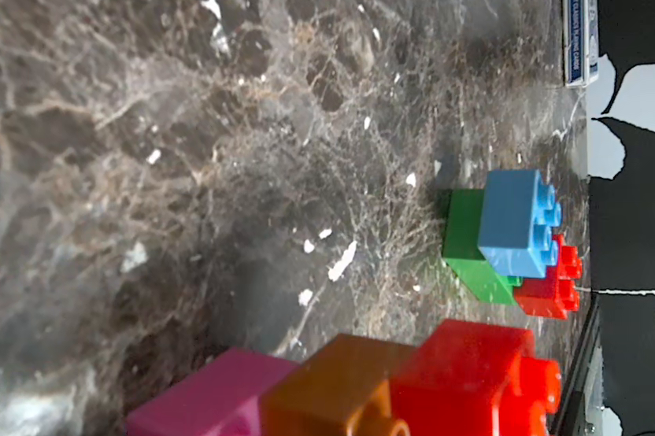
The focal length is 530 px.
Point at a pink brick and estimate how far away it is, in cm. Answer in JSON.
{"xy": [195, 432], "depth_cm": 9.1}
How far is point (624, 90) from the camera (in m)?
0.629
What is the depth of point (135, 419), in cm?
9.8
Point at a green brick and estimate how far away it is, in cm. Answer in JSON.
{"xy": [484, 281], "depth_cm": 24.7}
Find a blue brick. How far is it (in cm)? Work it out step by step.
Pixel: (520, 209)
Edges: (516, 276), (522, 171)
Size in pixels = √((522 − 516)² + (276 − 171)²) = 105 px
Physical size ≈ 4.0 cm
Depth = focal length × physical size ÷ size in pixels = 530 × 4.0 ÷ 105 = 20.2 cm
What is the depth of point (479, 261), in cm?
22.5
